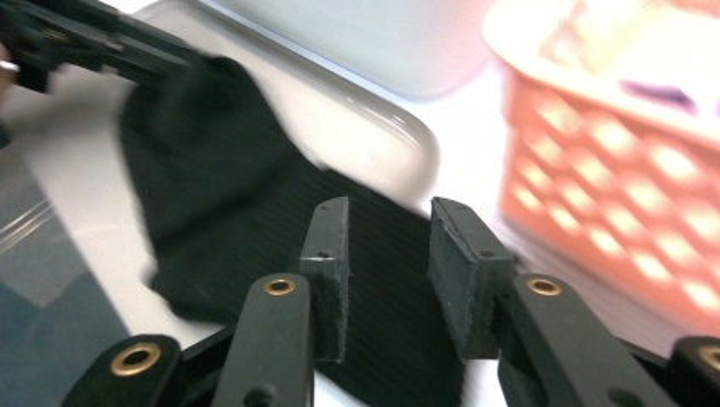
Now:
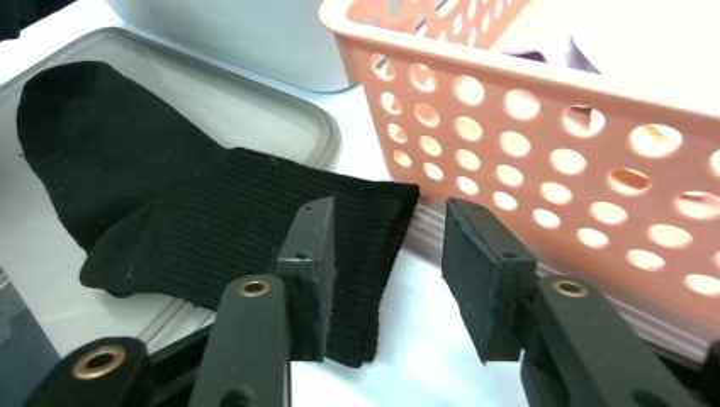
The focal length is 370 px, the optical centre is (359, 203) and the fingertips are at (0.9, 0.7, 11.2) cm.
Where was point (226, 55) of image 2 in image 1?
[315, 45]
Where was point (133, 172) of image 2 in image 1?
[216, 181]
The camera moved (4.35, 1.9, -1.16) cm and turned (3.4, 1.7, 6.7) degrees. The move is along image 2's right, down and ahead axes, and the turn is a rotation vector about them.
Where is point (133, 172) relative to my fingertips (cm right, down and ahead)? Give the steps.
Match in image 1: (216, 181)
Lens distortion: small
Without the rotation = (216, 181) rotated by (-3.4, -1.7, -6.7) degrees = (203, 220)
Shift in x = 203 - 133 = 70 px
Pixels from centre = 203 - 359 = -156 px
Depth = (focal length * move right - pixels from centre * move ahead) / shift = (370 * 4.35 - (-156) * (-1.16)) / 70 = (1609.5 - 180.96) / 70 = 1428.54 / 70 = 20.4 cm
Right of the camera = (x - centre x) * depth / focal length = (133 - 359) * 20.4 / 370 = -12.5 cm
Down from the camera = (y - centre y) * depth / focal length = (172 - 203) * 20.4 / 370 = -1.7 cm
Offset = (right, down, depth) - fingertips = (-12.5, -1.7, 20.4) - (0.9, 0.7, 11.2) = (-13.4, -2.4, 9.2) cm
Would the fingertips close on that exact spot? no
